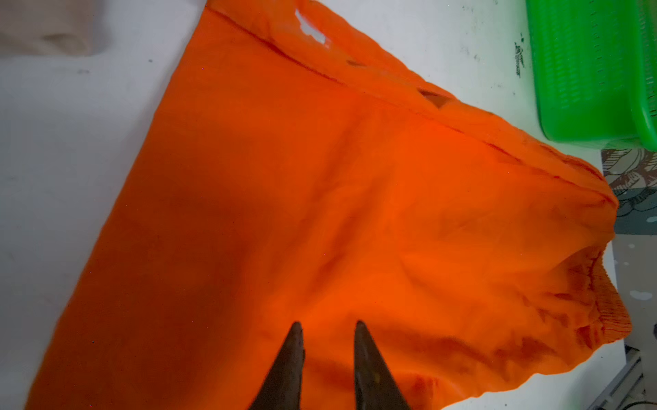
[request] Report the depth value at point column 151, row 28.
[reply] 12.9 centimetres
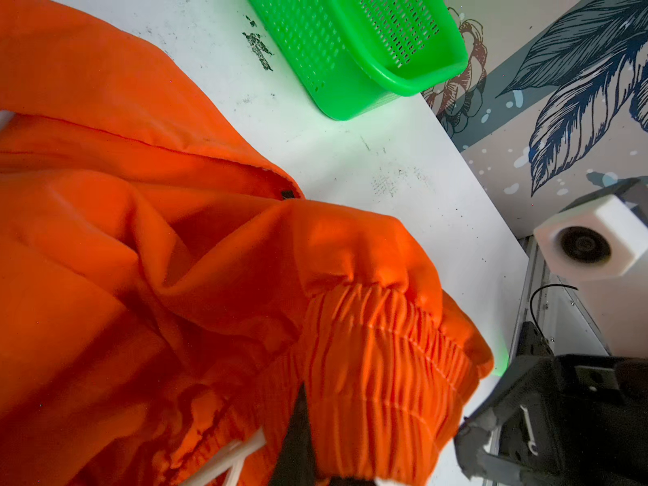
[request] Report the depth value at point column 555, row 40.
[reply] 41.0 centimetres
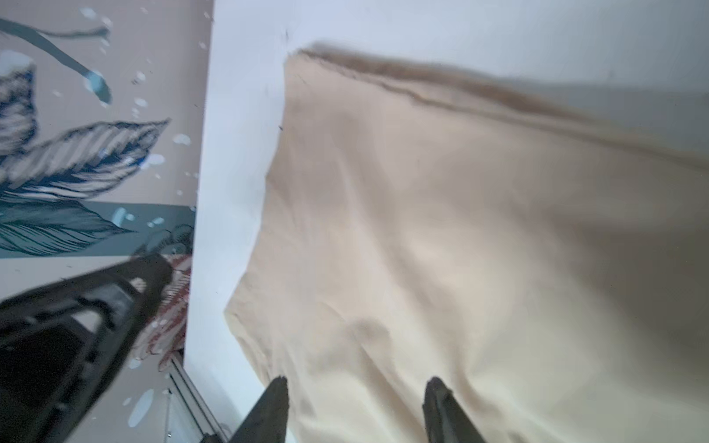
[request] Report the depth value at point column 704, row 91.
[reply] 11.7 centimetres
